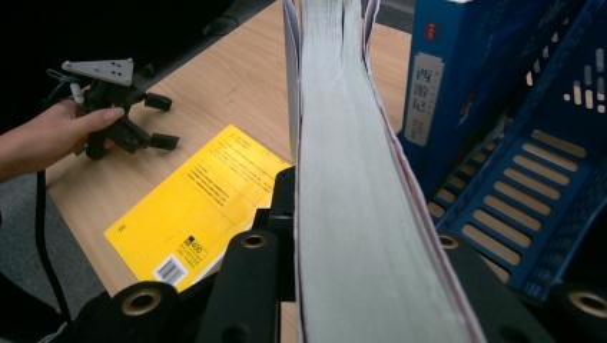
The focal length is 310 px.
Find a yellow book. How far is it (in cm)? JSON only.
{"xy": [169, 237], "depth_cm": 37.1}
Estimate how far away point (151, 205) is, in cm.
40.1
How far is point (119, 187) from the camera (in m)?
0.455
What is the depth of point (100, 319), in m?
0.055
